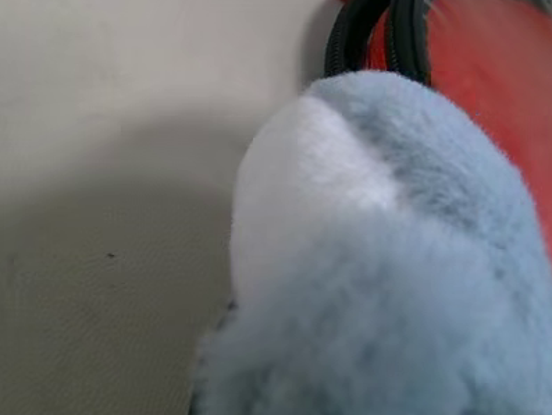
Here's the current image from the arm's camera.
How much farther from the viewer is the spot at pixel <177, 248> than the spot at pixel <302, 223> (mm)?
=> 44
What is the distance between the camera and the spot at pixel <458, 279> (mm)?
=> 68
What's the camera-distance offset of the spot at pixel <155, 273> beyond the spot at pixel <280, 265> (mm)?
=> 40
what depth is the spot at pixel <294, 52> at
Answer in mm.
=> 159
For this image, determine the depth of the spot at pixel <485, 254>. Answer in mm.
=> 71
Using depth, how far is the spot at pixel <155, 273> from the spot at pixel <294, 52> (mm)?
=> 81
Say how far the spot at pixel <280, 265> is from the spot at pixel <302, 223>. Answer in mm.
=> 6
